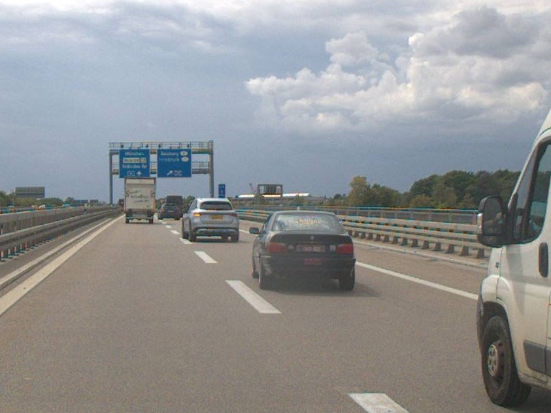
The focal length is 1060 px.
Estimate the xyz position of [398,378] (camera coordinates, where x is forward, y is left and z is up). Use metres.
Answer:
(9.17, -1.03, -1.39)

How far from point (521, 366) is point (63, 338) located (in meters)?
5.46

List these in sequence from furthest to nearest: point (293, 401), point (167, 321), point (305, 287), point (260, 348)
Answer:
point (305, 287), point (167, 321), point (260, 348), point (293, 401)

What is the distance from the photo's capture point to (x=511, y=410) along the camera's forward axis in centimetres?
807

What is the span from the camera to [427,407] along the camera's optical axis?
8.02 m

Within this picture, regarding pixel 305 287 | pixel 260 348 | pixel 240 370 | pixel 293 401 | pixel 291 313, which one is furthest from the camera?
pixel 305 287

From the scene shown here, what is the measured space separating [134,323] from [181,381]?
423cm

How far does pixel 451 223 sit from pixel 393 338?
19.3 meters

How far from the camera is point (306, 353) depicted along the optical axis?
35.2ft

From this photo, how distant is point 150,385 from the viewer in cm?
878

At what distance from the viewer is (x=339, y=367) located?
990cm

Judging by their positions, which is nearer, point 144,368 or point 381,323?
point 144,368

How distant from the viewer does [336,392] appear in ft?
28.3

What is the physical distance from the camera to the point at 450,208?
34687 mm

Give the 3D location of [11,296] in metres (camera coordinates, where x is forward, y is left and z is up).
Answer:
(16.34, 4.15, -1.35)

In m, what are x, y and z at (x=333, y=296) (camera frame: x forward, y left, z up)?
(17.27, -0.93, -1.38)

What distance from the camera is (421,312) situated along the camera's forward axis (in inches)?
591

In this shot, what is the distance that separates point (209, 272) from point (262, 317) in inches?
345

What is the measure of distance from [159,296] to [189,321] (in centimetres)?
342

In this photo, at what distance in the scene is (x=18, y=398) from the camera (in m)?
8.05

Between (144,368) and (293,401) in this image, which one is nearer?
(293,401)

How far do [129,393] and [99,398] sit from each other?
348mm
